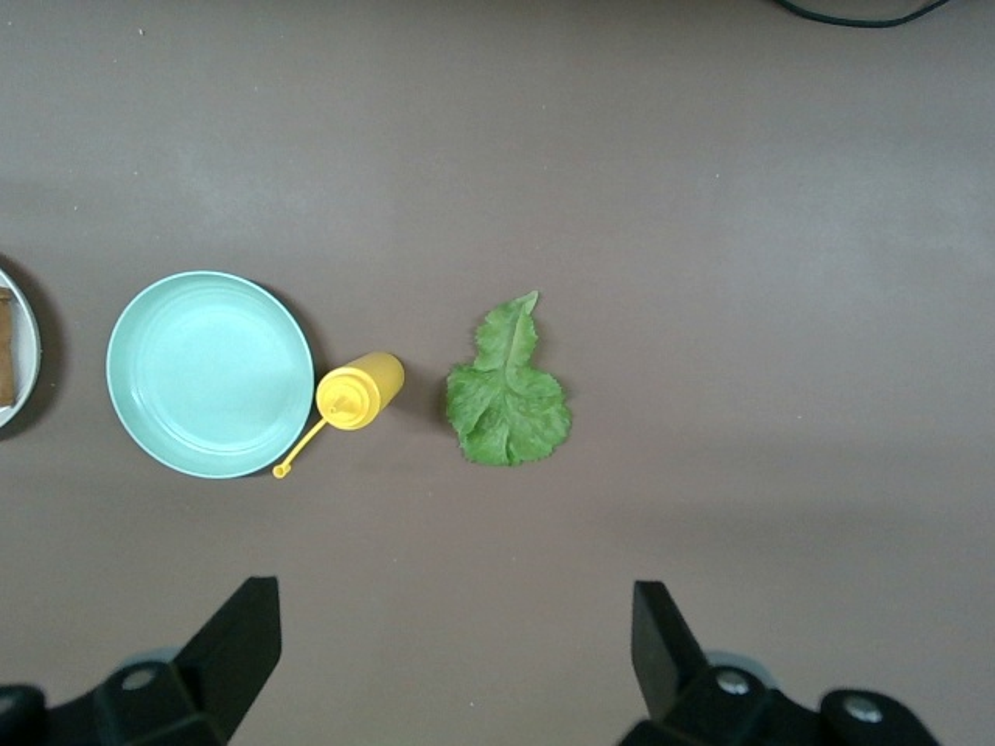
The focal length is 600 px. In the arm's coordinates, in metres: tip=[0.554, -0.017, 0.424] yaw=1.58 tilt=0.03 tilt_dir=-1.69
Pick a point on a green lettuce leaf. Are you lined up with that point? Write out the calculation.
Green lettuce leaf: at (509, 397)
Where the gripper would land: (497, 389)
Error right in the image ≈ 0.011 m
Error up in the image ≈ -0.007 m
Image right, in the arm's axes = (cos(yaw), sin(yaw)) = (cos(1.58), sin(1.58)) = (-0.009, 1.000)
Image up, in the arm's axes = (-sin(yaw), cos(yaw)) = (-1.000, -0.009)
Move = error right * image right + error up * image up = 0.011 * (-0.009, 1.000) + (-0.007) * (-1.000, -0.009) = (0.007, 0.011) m
Target = tip + move = (0.554, -0.017) + (0.007, 0.011) = (0.561, -0.006) m
Length of the move = sqrt(0.007^2 + 0.011^2) = 0.013 m
Lined up (within 0.02 m)? 0.013 < 0.02, so yes
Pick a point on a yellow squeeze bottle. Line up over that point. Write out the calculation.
Yellow squeeze bottle: at (361, 390)
Where the gripper would land: (497, 389)
Error right in the image ≈ -0.095 m
Error up in the image ≈ 0.019 m
Image right, in the arm's axes = (cos(yaw), sin(yaw)) = (cos(1.58), sin(1.58)) = (-0.009, 1.000)
Image up, in the arm's axes = (-sin(yaw), cos(yaw)) = (-1.000, -0.009)
Move = error right * image right + error up * image up = -0.095 * (-0.009, 1.000) + 0.019 * (-1.000, -0.009) = (-0.018, -0.095) m
Target = tip + move = (0.554, -0.017) + (-0.018, -0.095) = (0.536, -0.112) m
Length of the move = sqrt((-0.018)^2 + (-0.095)^2) = 0.097 m
Already lined up (within 0.02 m)? 0.097 >= 0.02, so no
